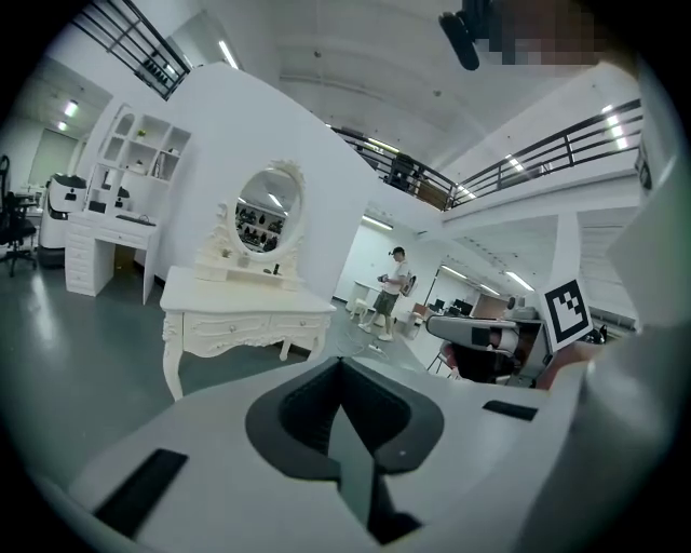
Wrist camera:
Question: Quick one: depth of pixel (442,171) (m)? A rough figure will do.
Answer: 4.0 m

Question: Quick one: depth of pixel (265,177) (m)? A rough figure will do.
Answer: 0.9 m

Question: Quick one: depth of pixel (309,134) (m)? A rough figure will do.
Answer: 1.3 m

Question: Quick one: depth of pixel (282,184) (m)? A rough figure will do.
Answer: 1.0 m

Question: Quick one: depth of pixel (420,344) (m)? A rough figure will do.
Answer: 3.5 m

